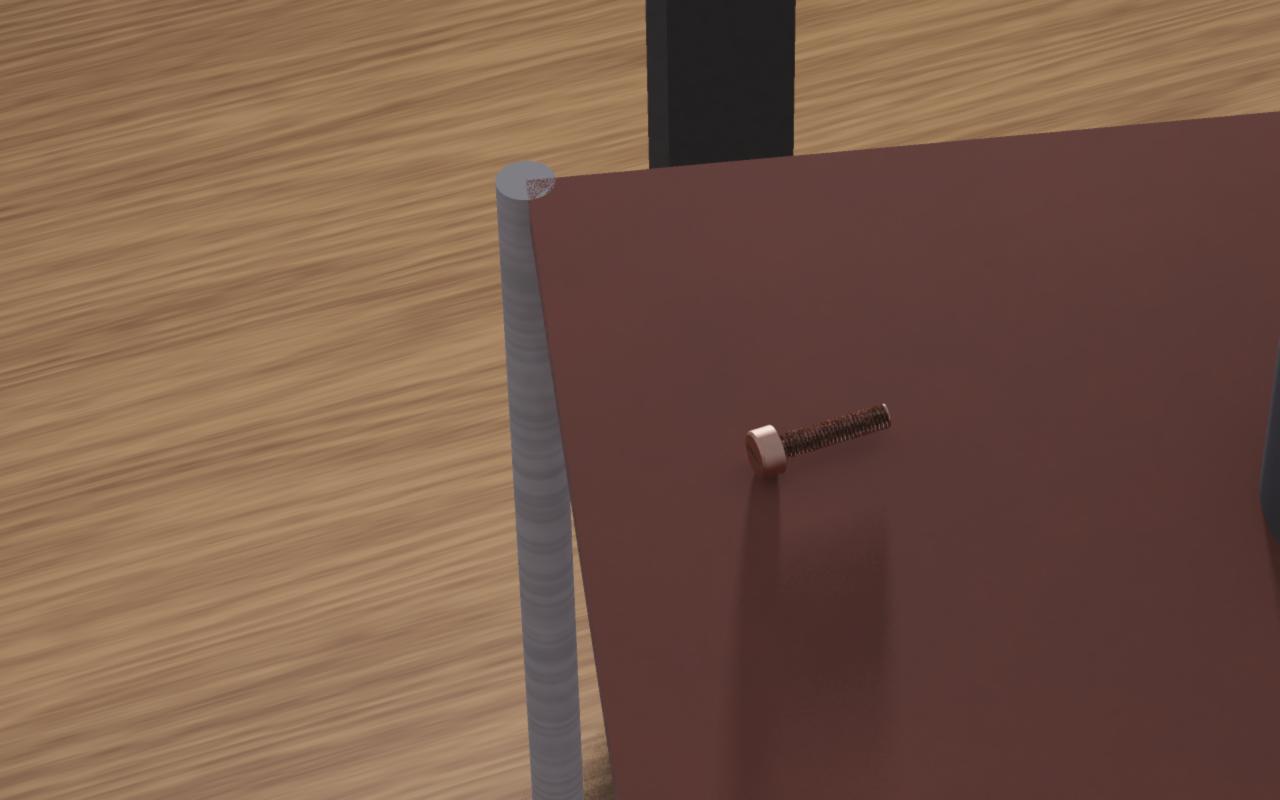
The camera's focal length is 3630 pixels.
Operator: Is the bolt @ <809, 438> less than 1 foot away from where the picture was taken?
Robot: no
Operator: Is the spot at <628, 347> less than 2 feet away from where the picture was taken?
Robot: no
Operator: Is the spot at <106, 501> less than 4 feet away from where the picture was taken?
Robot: no
